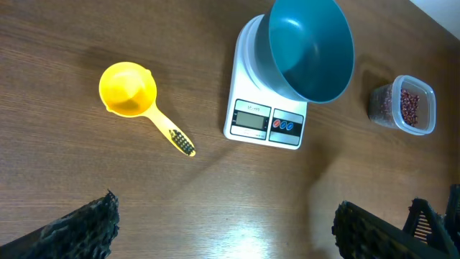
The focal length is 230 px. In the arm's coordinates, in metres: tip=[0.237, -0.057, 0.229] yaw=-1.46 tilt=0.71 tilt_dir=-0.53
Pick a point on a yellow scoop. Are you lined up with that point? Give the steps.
Yellow scoop: pixel (126, 83)
Spot straight below the gripper: (145, 169)
Error right in the image ≈ -0.030 m
Error up in the image ≈ 0.109 m
Image right, in the arm's axes = (cos(yaw), sin(yaw)) = (cos(-1.46), sin(-1.46)) = (0.111, -0.994)
Image up, in the arm's axes = (-sin(yaw), cos(yaw)) = (0.994, 0.111)
Move = error right × image right + error up × image up = -0.030 × (0.111, -0.994) + 0.109 × (0.994, 0.111) = (0.105, 0.042) m
Goal = tip + move = (0.237, -0.057) + (0.105, 0.042) = (0.342, -0.015) m
Distance to move = √(0.105² + 0.042²) = 0.113 m
Lined up (within 0.02 m)? 0.113 ≥ 0.02, so no
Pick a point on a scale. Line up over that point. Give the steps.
Scale: pixel (266, 116)
Spot straight below the gripper: (145, 169)
Error right in the image ≈ 0.182 m
Error up in the image ≈ 0.084 m
Image right, in the arm's axes = (cos(yaw), sin(yaw)) = (cos(-1.46), sin(-1.46)) = (0.111, -0.994)
Image up, in the arm's axes = (-sin(yaw), cos(yaw)) = (0.994, 0.111)
Move = error right × image right + error up × image up = 0.182 × (0.111, -0.994) + 0.084 × (0.994, 0.111) = (0.104, -0.172) m
Goal = tip + move = (0.237, -0.057) + (0.104, -0.172) = (0.341, -0.229) m
Distance to move = √(0.104² + (-0.172)²) = 0.201 m
Lined up before the move (within 0.02 m)? 0.201 ≥ 0.02, so no
